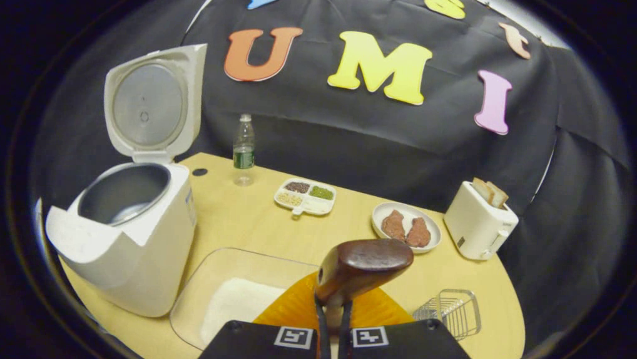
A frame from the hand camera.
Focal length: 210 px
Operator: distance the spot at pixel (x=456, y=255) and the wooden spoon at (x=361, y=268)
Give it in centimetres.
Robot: 53.7
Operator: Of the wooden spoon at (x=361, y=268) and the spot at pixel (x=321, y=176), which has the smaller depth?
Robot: wooden spoon at (x=361, y=268)
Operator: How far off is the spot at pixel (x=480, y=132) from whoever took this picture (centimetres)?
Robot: 59.8
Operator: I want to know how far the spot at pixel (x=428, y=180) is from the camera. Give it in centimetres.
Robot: 72.2
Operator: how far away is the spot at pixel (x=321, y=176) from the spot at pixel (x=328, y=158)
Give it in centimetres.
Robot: 9.2
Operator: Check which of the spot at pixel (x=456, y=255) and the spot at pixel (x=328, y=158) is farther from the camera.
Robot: spot at pixel (x=328, y=158)
